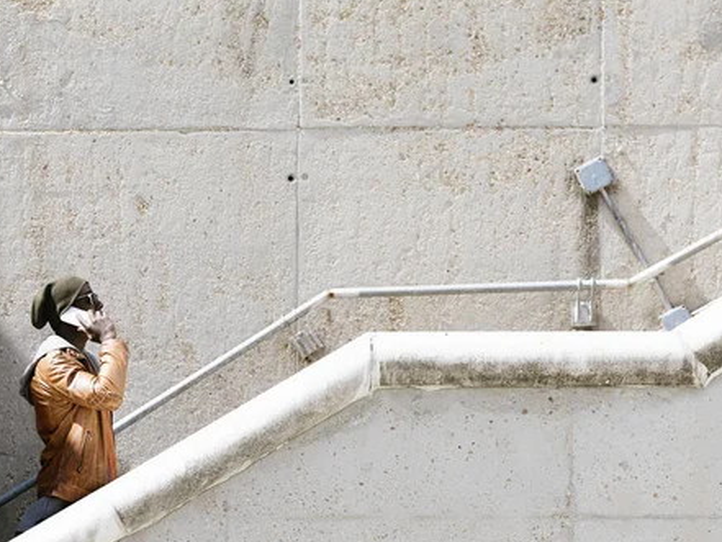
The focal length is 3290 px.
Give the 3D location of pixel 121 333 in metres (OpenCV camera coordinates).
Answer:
(-1.12, 0.29, 15.38)

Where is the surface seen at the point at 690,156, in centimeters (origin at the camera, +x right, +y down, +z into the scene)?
(154, -53, 1536)

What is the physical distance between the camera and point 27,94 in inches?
610

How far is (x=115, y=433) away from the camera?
15.1 metres

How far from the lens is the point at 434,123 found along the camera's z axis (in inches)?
606

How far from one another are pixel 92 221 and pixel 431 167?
1.61m

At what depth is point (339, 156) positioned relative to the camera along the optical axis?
15.4 metres

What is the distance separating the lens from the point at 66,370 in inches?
503

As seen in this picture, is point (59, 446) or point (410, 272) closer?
point (59, 446)

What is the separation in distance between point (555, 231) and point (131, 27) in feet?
7.27

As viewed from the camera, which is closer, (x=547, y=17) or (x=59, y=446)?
(x=59, y=446)

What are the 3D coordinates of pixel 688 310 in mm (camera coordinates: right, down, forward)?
(1532, 184, 15403)

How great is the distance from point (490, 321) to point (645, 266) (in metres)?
0.77

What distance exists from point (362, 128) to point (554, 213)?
0.98m

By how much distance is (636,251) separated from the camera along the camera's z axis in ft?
50.3

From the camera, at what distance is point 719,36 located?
15.4 m

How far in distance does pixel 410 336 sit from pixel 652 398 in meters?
0.90

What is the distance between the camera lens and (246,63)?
50.7 feet

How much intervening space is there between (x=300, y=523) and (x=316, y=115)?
158 inches

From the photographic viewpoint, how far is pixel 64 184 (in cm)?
1542
